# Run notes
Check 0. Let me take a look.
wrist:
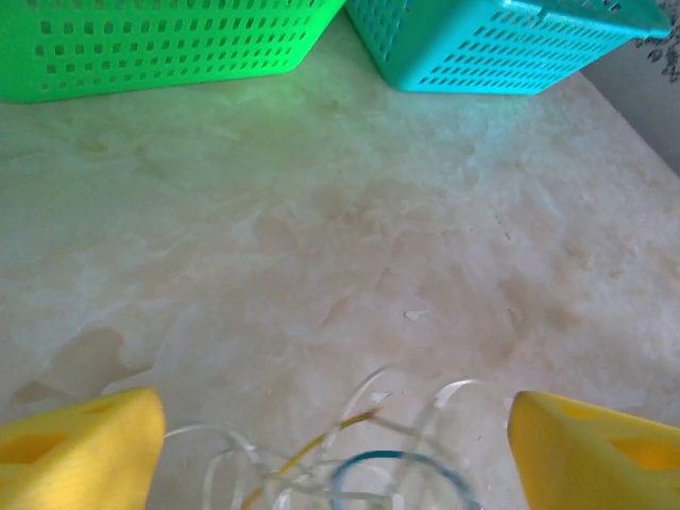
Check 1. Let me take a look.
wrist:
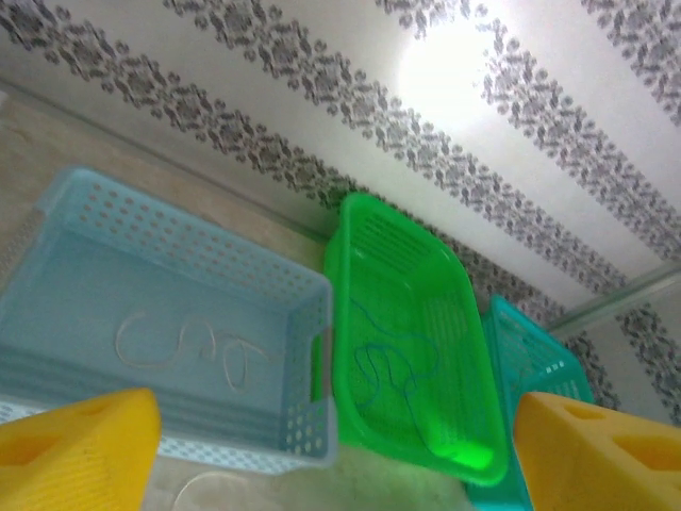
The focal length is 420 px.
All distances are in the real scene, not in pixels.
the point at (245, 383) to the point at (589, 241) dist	65.0 centimeters
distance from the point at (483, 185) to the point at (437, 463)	40.7 centimeters
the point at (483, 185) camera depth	64.2 centimeters
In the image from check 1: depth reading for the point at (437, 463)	42.6 centimeters
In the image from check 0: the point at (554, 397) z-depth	8.6 centimeters
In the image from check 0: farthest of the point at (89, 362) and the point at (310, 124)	the point at (310, 124)
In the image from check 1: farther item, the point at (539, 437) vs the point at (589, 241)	the point at (589, 241)
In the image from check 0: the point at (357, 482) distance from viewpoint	18.0 centimeters
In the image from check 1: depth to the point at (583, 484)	7.1 centimeters
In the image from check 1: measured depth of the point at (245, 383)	44.6 centimeters
